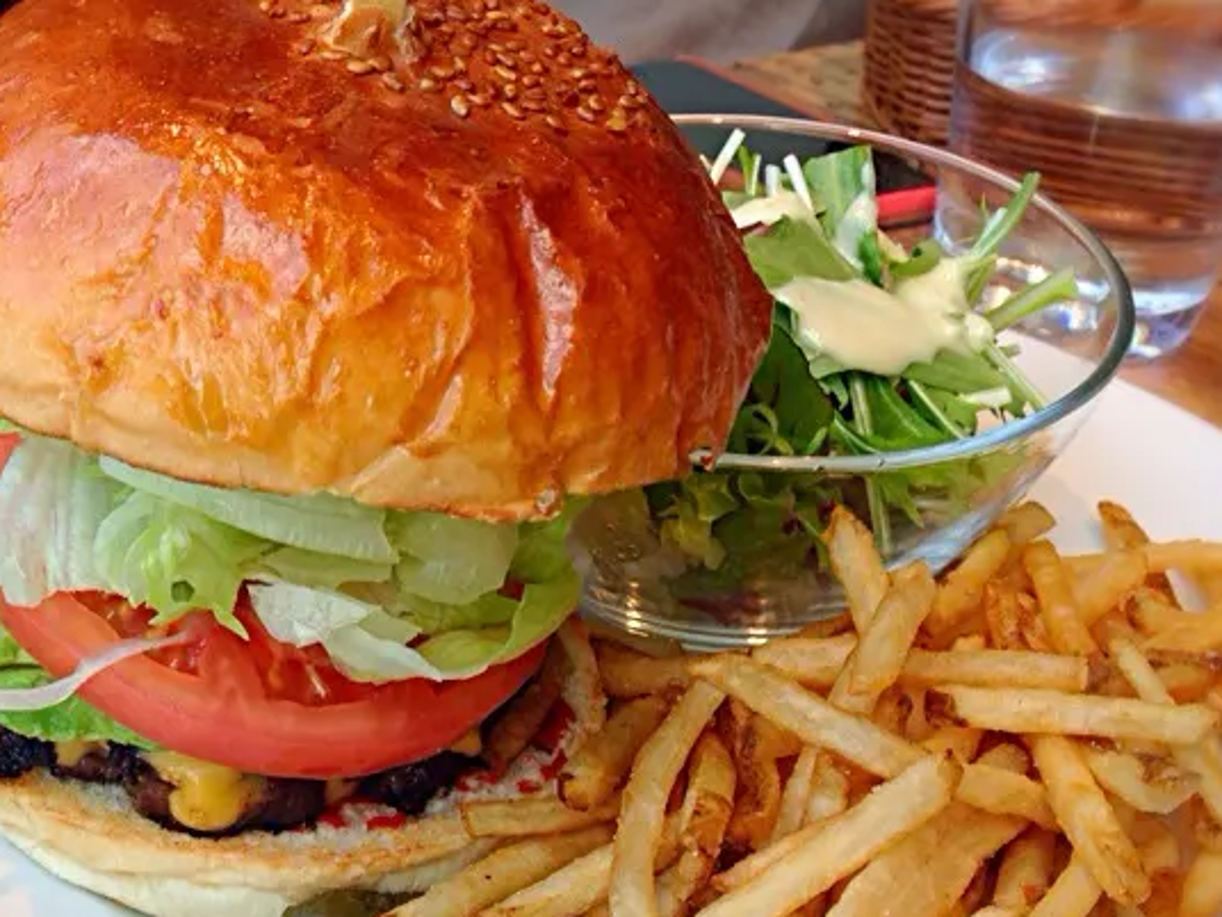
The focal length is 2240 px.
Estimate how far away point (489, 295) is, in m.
0.28
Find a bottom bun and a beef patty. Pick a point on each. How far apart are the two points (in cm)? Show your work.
Bottom bun: at (245, 858), depth ≈ 30.4 cm
Beef patty: at (158, 788), depth ≈ 30.6 cm
Difference across the image ≈ 1.5 cm
Depth difference = 30.6 − 30.4 = 0.2 cm
Distance = √(difference across the image² + depth difference²) = √(1.5² + 0.2²) = 1.5 cm
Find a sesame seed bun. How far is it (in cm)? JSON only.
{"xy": [331, 236], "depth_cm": 27.2}
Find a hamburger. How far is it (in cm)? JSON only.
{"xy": [292, 416], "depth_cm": 27.4}
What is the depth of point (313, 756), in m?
0.30
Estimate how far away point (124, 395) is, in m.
0.28
